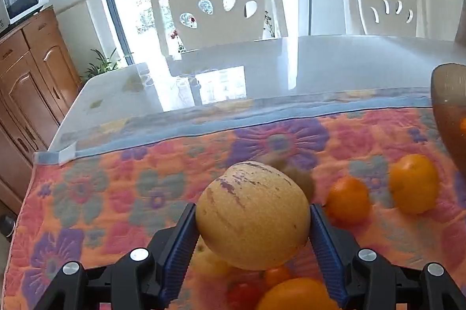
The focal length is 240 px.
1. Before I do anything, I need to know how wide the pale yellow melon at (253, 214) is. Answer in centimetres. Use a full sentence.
To fit around the pale yellow melon at (253, 214), the fingers should spread 4.7 centimetres.
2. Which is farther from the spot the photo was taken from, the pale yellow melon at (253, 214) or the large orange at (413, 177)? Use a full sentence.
Measured from the camera, the farther of the pale yellow melon at (253, 214) and the large orange at (413, 177) is the large orange.
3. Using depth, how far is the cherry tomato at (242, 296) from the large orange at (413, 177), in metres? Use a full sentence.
The cherry tomato at (242, 296) and the large orange at (413, 177) sit about 0.169 metres from each other.
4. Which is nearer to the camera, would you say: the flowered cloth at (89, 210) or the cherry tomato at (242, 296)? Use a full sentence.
Of the flowered cloth at (89, 210) and the cherry tomato at (242, 296), the camera is closer to the cherry tomato.
